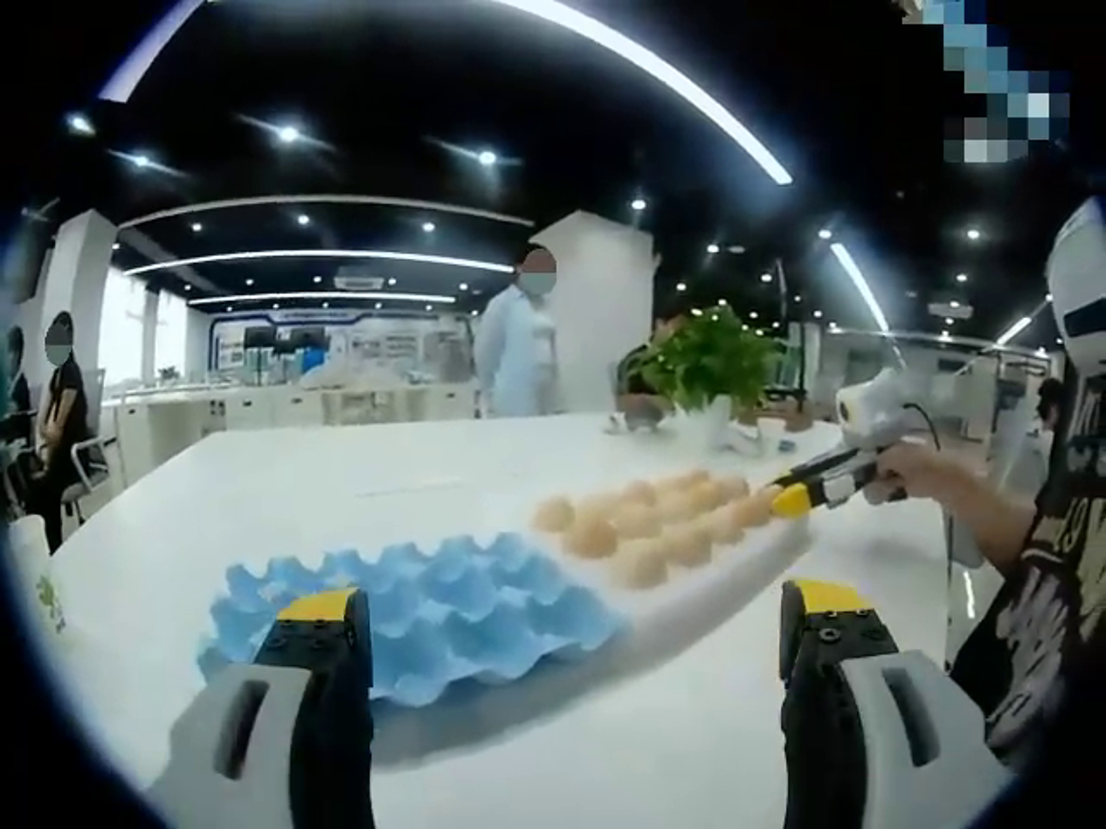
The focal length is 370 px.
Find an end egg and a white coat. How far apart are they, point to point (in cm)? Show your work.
End egg: at (756, 508), depth ≈ 30.4 cm
White coat: at (515, 346), depth ≈ 178.5 cm
Difference in the image plane ≈ 63.5 cm
Depth difference = 178.5 − 30.4 = 148.1 cm
Straight-line distance = √(difference in the image plane² + depth difference²) = √(63.5² + 148.1²) = 161.1 cm
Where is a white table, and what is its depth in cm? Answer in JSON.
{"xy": [311, 493], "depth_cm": 40.2}
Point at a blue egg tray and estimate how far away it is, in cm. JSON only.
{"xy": [424, 605], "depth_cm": 16.8}
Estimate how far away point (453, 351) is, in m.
3.41
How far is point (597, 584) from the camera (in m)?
0.21
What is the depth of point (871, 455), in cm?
28.1
